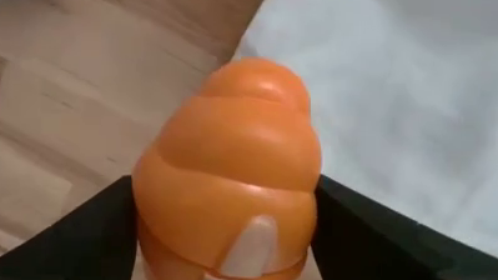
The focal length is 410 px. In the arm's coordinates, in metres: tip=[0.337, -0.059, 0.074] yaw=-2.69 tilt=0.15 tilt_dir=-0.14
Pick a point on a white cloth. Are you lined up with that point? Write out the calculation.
White cloth: at (418, 16)
Where the gripper would land: (228, 190)
Error right in the image ≈ 0.072 m
Error up in the image ≈ 0.045 m
Image right, in the arm's axes = (cos(yaw), sin(yaw)) = (cos(-2.69), sin(-2.69)) = (-0.900, -0.436)
Image up, in the arm's axes = (-sin(yaw), cos(yaw)) = (0.436, -0.900)
Move = error right * image right + error up * image up = 0.072 * (-0.900, -0.436) + 0.045 * (0.436, -0.900) = (-0.045, -0.072) m
New position = tip + move = (0.337, -0.059) + (-0.045, -0.072) = (0.292, -0.131) m
Distance to move = sqrt((-0.045)^2 + (-0.072)^2) = 0.085 m
Lined up (within 0.02 m)? 0.085 >= 0.02, so no
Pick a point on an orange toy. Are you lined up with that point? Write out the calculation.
Orange toy: at (226, 171)
Where the gripper would land: (228, 190)
Error right in the image ≈ 0.001 m
Error up in the image ≈ 0.015 m
Image right, in the arm's axes = (cos(yaw), sin(yaw)) = (cos(-2.69), sin(-2.69)) = (-0.900, -0.436)
Image up, in the arm's axes = (-sin(yaw), cos(yaw)) = (0.436, -0.900)
Move = error right * image right + error up * image up = 0.001 * (-0.900, -0.436) + 0.015 * (0.436, -0.900) = (0.006, -0.014) m
New position = tip + move = (0.337, -0.059) + (0.006, -0.014) = (0.343, -0.073) m
Distance to move = sqrt(0.006^2 + (-0.014)^2) = 0.015 m
Lined up (within 0.02 m)? 0.015 < 0.02, so yes
